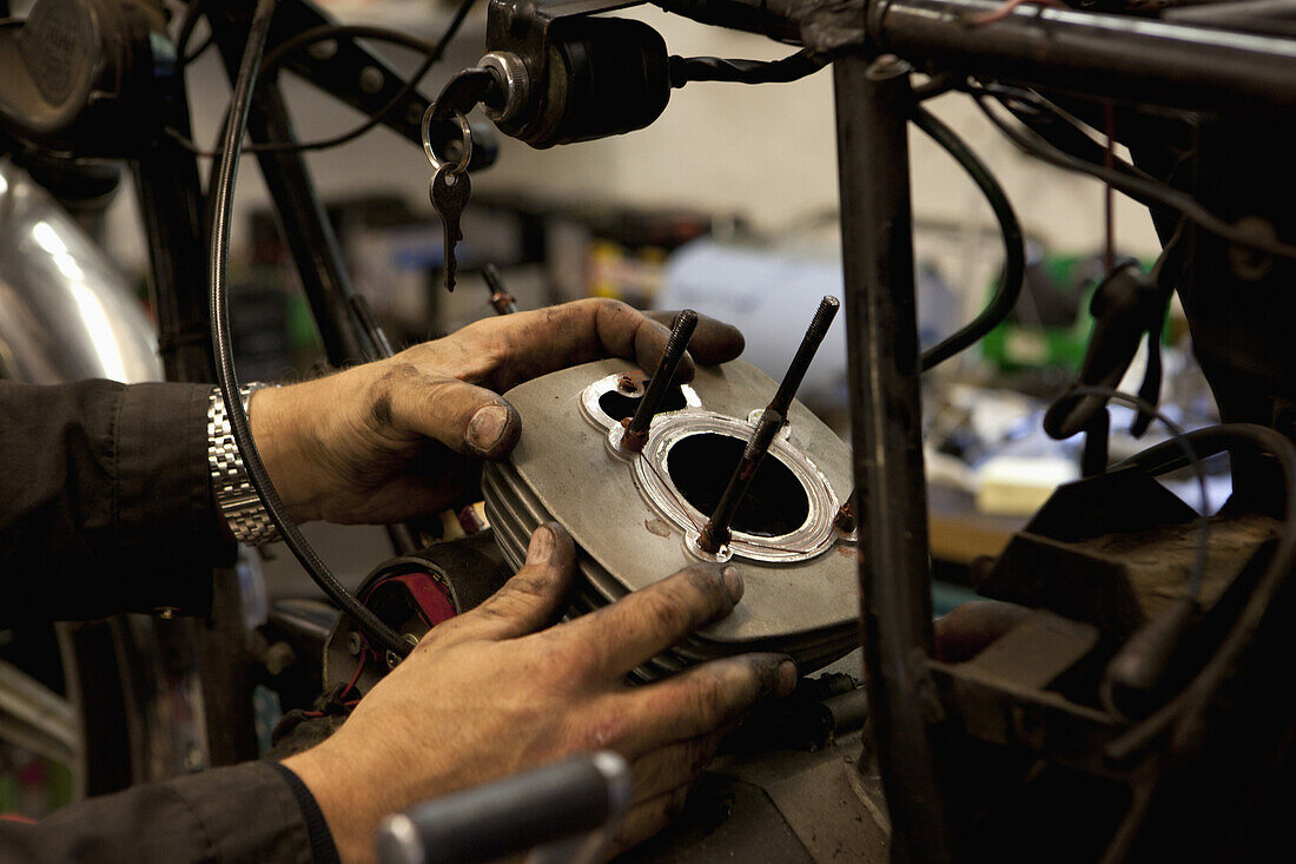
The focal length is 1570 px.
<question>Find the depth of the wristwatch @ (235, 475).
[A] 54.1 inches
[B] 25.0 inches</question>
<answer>[B] 25.0 inches</answer>
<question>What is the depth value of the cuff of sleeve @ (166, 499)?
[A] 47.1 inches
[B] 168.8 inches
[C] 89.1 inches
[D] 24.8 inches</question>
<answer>[D] 24.8 inches</answer>
